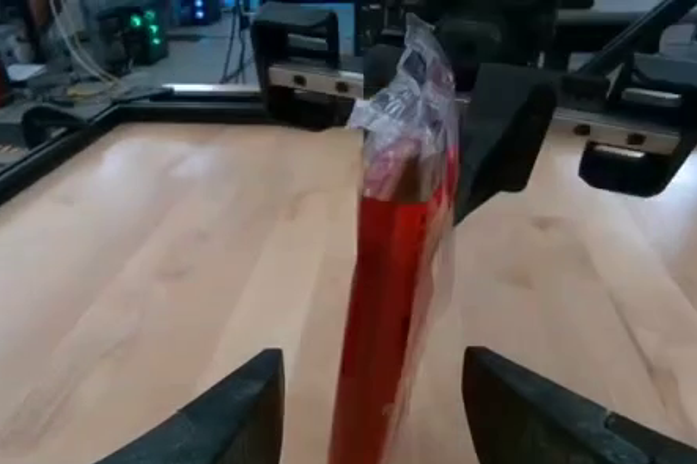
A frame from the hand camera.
In a straight line, how far is the popcorn bag near (408, 118) from the fingertips (cm)? Format: JSON
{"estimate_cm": 5.5}

